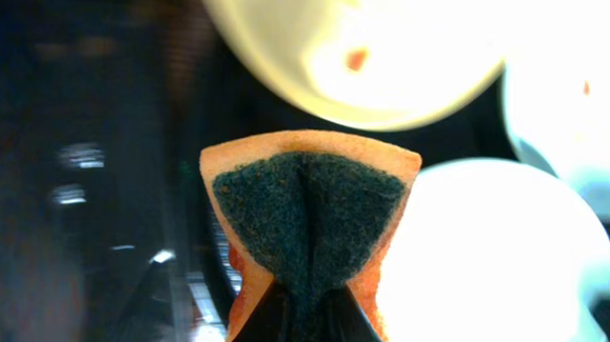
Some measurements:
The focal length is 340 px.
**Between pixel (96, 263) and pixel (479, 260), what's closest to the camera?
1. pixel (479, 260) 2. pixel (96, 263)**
2

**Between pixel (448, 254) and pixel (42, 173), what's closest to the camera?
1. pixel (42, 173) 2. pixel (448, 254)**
1

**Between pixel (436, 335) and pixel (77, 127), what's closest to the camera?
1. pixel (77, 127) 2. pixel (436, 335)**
1

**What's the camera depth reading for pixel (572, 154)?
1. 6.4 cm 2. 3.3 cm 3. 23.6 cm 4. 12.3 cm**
3

